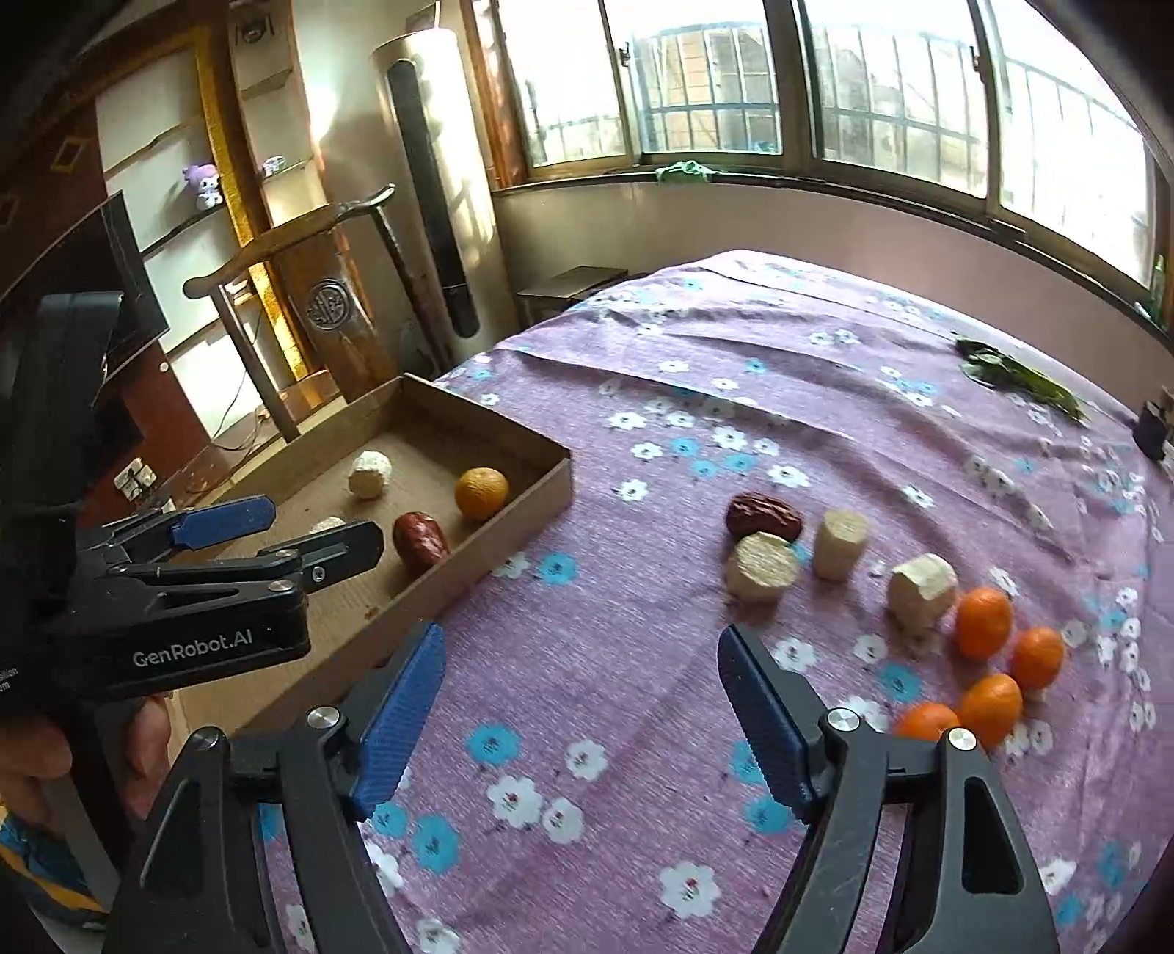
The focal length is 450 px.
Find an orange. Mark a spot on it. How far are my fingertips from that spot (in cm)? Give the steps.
Where the fingertips would meet: at (584, 631), depth ≈ 12.9 cm
Orange: at (483, 488), depth ≈ 26.0 cm
Forward = object depth − fingertip depth = 26.0 − 12.9 = 13.1 cm
Right of the fingertips ≈ -5.8 cm
Down from the fingertips ≈ -4.7 cm
Distance = √(forward² + right² + down²) = √(13.1² + (-5.8)² + (-4.7)²) = 15.1 cm
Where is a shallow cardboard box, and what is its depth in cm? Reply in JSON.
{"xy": [434, 432], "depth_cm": 34.9}
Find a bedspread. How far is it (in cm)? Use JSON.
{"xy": [580, 800], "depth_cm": 15.6}
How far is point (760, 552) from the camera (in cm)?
20.7
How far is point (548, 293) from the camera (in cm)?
149.1
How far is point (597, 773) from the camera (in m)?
0.164
